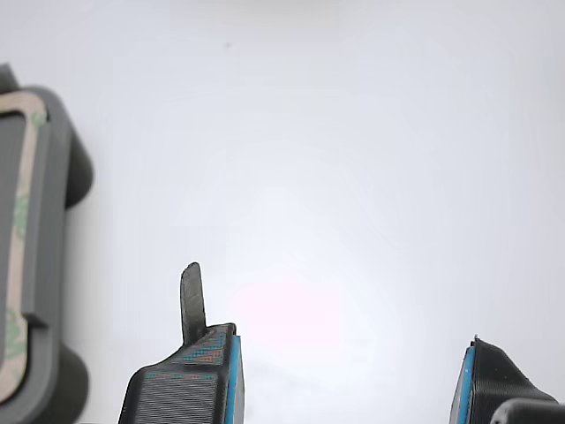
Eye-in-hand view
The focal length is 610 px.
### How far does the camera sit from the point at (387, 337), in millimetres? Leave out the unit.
281

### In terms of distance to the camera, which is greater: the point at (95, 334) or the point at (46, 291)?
point at (95, 334)

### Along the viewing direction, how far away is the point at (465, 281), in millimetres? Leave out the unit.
293

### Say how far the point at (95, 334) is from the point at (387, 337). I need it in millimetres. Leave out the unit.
141

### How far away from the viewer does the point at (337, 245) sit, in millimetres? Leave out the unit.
301

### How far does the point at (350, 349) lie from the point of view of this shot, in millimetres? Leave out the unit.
279

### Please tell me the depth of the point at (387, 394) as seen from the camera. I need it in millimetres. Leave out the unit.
270

